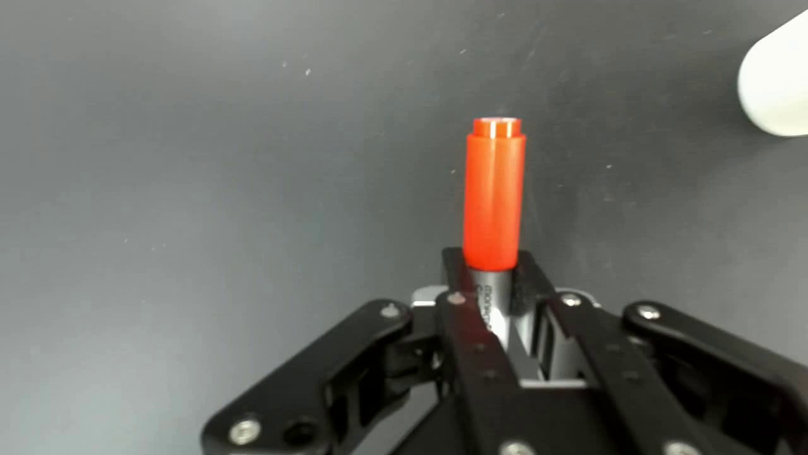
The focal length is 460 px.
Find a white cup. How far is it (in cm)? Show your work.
Pixel: (779, 82)
Edge pixels: (772, 32), (772, 134)
Size in pixels = 134 - 32 = 102 px
Actual size ≈ 5.5 cm
Distance = focal length * actual size / size in pixels = 460 * 5.5 / 102 = 24.8 cm
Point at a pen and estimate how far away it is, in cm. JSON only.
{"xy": [495, 195], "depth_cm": 14.9}
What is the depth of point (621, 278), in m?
0.262
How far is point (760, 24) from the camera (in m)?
0.262
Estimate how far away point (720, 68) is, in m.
0.262
